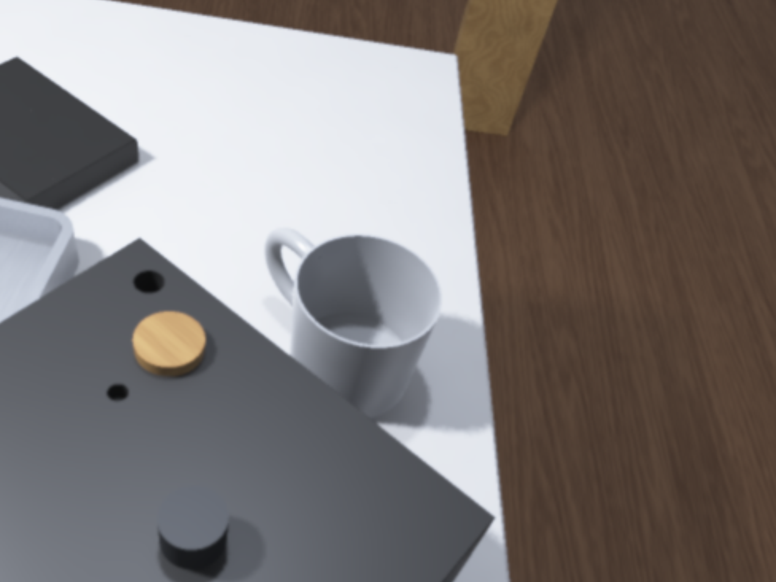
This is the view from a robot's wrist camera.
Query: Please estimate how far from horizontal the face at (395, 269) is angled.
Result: Approx. 88 deg
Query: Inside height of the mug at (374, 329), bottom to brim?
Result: Approx. 0.060 m
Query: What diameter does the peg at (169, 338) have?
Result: Approx. 0.030 m
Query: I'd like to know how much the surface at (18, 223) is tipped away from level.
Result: Approx. 90 deg
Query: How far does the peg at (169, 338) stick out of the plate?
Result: Approx. 0.007 m
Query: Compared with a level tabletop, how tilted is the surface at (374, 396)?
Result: Approx. 87 deg
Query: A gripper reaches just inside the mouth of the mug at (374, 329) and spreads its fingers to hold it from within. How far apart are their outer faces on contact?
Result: Approx. 0.071 m
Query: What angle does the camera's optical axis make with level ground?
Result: Approx. 47 deg
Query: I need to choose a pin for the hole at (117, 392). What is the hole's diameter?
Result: Approx. 0.009 m
